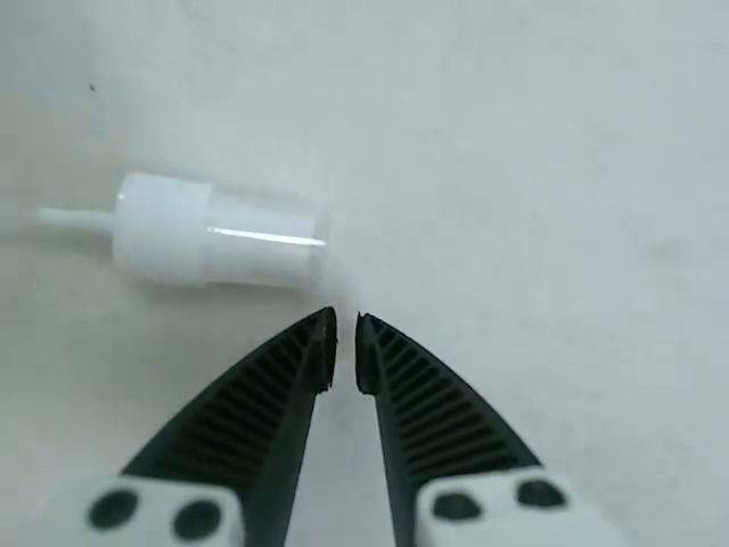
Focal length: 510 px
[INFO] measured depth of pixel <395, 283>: 15.7 cm.
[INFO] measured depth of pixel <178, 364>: 15.7 cm.
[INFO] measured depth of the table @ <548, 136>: 14.6 cm.
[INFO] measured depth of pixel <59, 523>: 7.0 cm.
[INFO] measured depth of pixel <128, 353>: 15.5 cm.
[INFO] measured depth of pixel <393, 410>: 10.0 cm.
